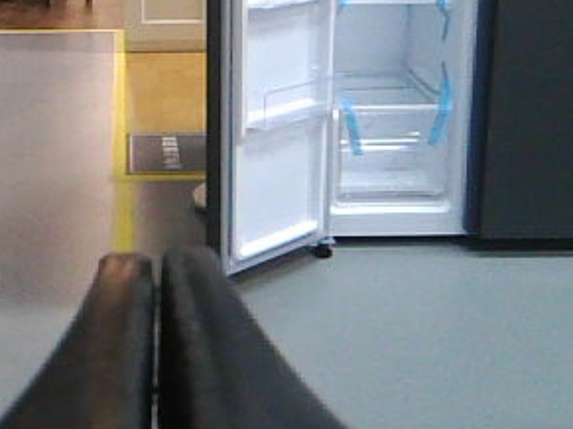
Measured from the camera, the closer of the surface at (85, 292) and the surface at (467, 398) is the surface at (467, 398).
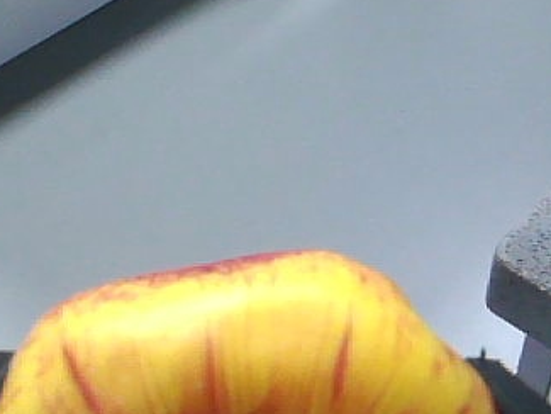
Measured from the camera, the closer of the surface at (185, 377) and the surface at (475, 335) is the surface at (185, 377).
